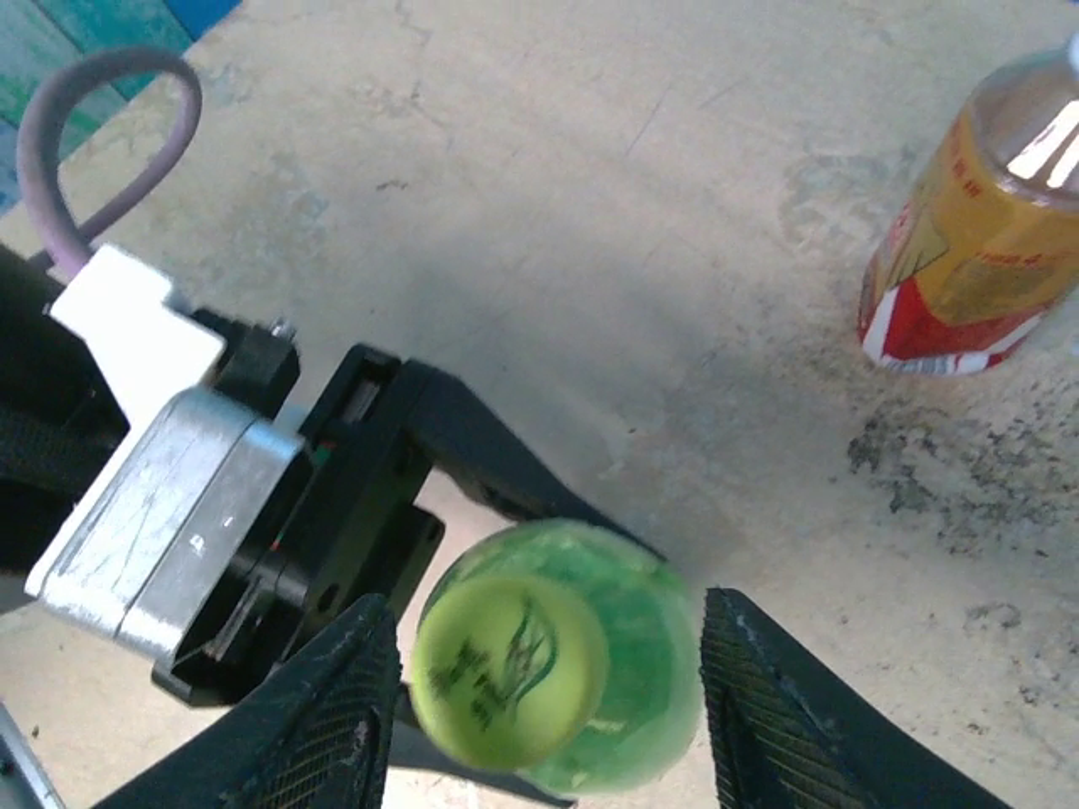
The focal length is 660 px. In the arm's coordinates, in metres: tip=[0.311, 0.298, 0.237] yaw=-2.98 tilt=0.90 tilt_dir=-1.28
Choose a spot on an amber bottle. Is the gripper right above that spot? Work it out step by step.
Amber bottle: pixel (978, 238)
Spot straight below the gripper: (563, 631)
Error right in the image ≈ 0.133 m
Error up in the image ≈ 0.134 m
Image right, in the arm's axes = (cos(yaw), sin(yaw)) = (cos(-2.98), sin(-2.98)) = (-0.987, -0.161)
Image up, in the arm's axes = (-sin(yaw), cos(yaw)) = (0.161, -0.987)
Move = error right · image right + error up · image up = 0.133 · (-0.987, -0.161) + 0.134 · (0.161, -0.987) = (-0.110, -0.154) m
New position = tip + move = (0.311, 0.298) + (-0.110, -0.154) = (0.201, 0.144) m
Distance to move = √((-0.110)² + (-0.154)²) = 0.189 m
Lined up (within 0.02 m)? 0.189 ≥ 0.02, so no
